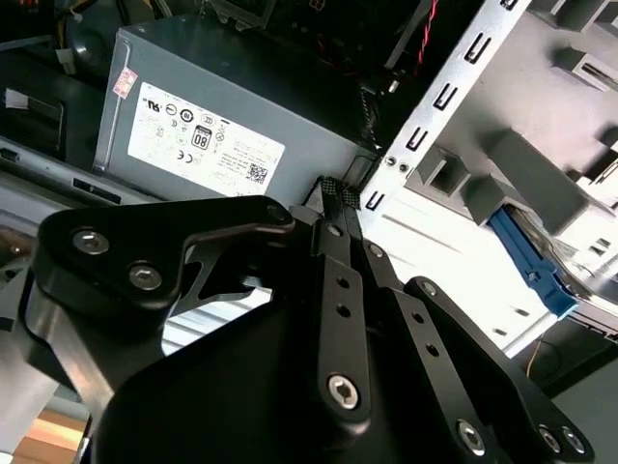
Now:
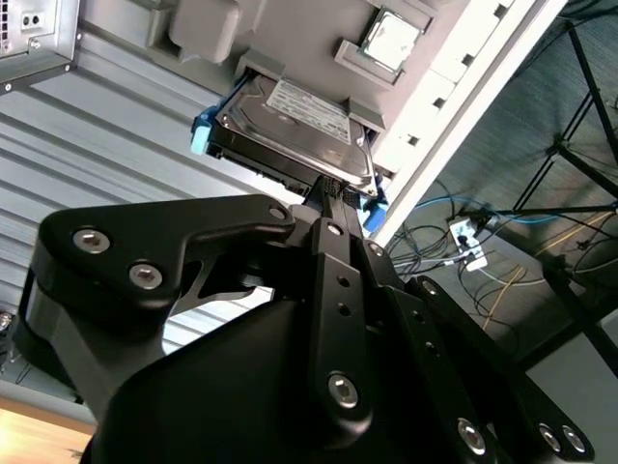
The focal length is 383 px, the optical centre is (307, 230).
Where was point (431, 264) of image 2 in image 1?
hidden
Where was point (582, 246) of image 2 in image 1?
out of view
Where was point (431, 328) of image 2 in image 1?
on the gripper
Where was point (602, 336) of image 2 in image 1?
out of view
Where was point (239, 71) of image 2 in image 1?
[499, 205]
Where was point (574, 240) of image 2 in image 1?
out of view
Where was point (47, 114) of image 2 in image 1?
hidden
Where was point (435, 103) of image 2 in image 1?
out of view
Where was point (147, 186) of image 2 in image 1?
hidden
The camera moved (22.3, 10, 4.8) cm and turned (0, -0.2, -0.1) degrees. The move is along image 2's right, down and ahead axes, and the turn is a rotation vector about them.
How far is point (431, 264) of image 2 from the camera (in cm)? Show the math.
In image 1: hidden, so can't triangulate
Depth ≈ 144.8 cm
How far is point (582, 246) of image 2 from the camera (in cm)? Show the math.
In image 1: out of view, so can't triangulate
Depth ≈ 133.5 cm
